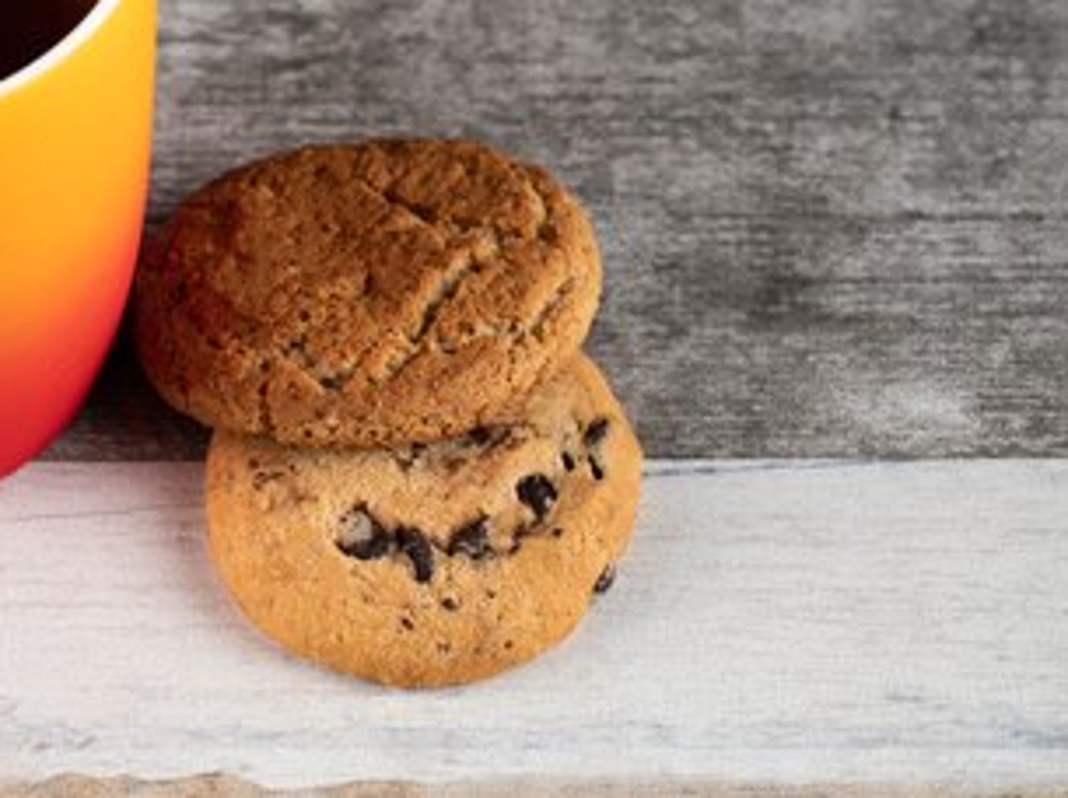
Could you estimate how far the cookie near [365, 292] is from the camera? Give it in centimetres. Roughly 59.4 centimeters from the viewpoint.
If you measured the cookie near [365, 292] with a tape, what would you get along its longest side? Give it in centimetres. It's 6.4 centimeters long.
